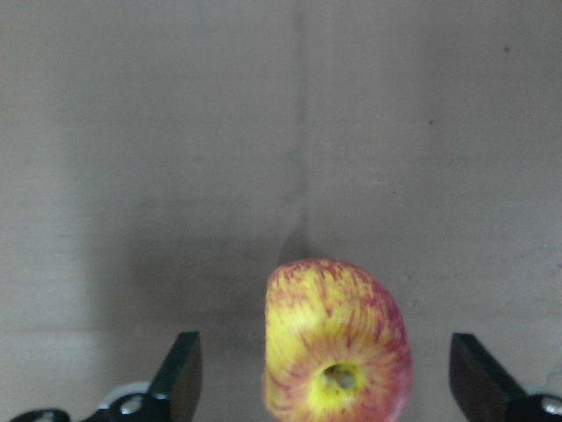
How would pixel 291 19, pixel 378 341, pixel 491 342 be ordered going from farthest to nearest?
pixel 491 342 → pixel 291 19 → pixel 378 341

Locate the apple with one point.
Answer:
[338,344]

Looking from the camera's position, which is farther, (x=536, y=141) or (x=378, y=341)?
(x=536, y=141)

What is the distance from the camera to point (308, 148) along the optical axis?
193 mm

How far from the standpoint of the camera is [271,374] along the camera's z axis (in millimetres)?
147

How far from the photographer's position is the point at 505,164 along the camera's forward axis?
19.8 cm

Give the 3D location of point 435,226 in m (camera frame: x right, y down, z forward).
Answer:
(0.072, 0.007, 0.201)

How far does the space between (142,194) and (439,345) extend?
6.57 inches

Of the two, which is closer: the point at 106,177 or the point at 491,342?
the point at 106,177

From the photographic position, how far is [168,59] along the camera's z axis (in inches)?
7.25

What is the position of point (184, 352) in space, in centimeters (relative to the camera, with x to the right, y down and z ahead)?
(-3.3, 4.4, 12.8)

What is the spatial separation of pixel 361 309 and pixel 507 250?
0.103 metres

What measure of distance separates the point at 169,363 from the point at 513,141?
0.590ft

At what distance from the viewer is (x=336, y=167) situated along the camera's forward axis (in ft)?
0.639

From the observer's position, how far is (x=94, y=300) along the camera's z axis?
0.201 meters

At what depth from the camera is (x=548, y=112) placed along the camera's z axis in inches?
7.67

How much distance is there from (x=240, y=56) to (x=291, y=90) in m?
0.028

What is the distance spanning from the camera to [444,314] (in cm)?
20.9
